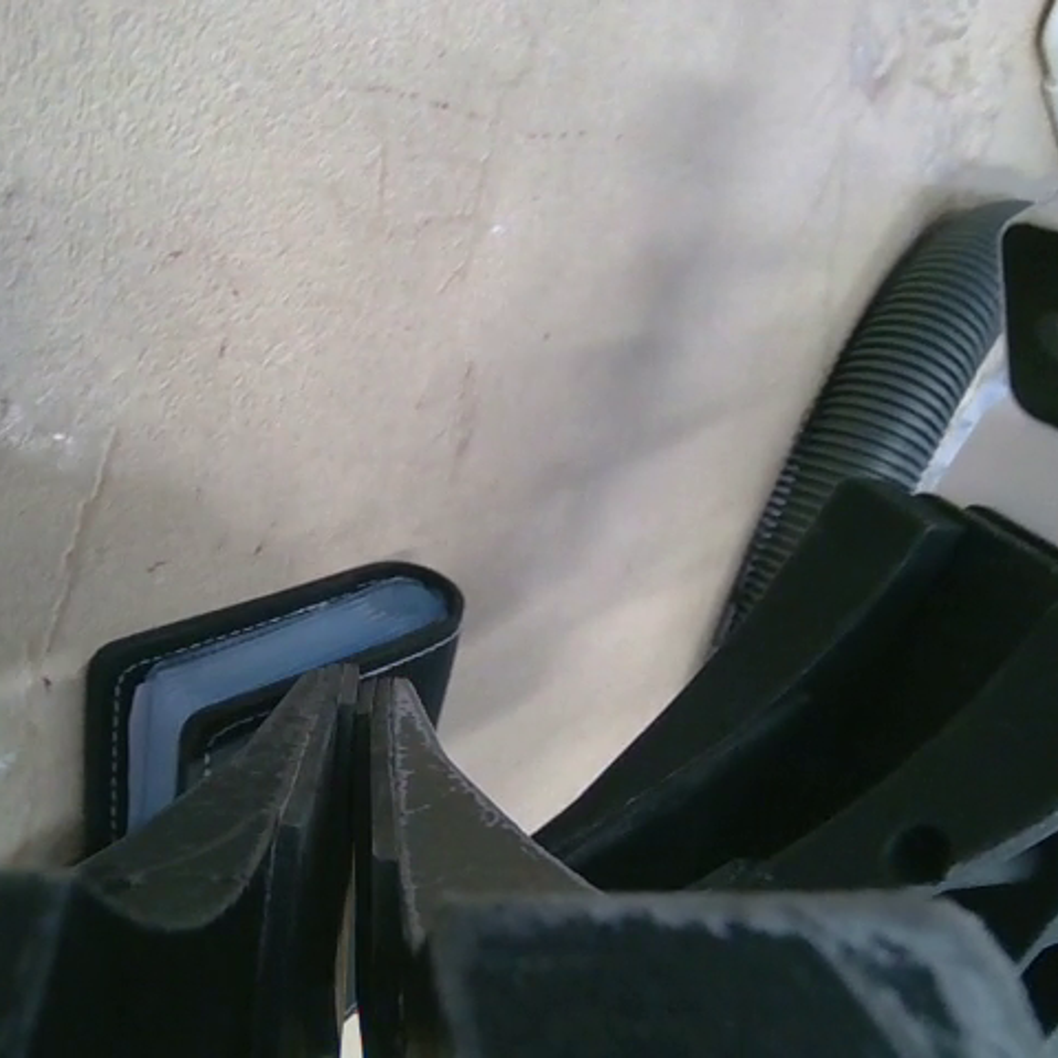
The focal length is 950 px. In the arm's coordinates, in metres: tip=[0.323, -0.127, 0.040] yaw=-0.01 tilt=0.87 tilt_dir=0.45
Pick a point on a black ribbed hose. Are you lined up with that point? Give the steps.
Black ribbed hose: pixel (922, 336)
Where the gripper would land if lowered straight down: (235, 613)
Gap right in the image ~ 0.310 m
Gap up in the image ~ -0.010 m, after correcting for the viewing angle (in raw pixels, the point is above the landing spot)
Image right, in the arm's axes = (cos(yaw), sin(yaw)) = (cos(-0.01), sin(-0.01)) = (1.000, -0.010)
Image up, in the arm's axes = (-sin(yaw), cos(yaw)) = (0.010, 1.000)
Move = gap right * image right + gap up * image up = 0.310 * (1.000, -0.010) + (-0.010) * (0.010, 1.000) = (0.310, -0.013) m
New position = tip + move = (0.323, -0.127) + (0.310, -0.013) = (0.633, -0.140) m
Length of the move = sqrt(0.310**2 + (-0.013)**2) = 0.310 m
Lined up (within 0.02 m)? 0.310 >= 0.02, so no
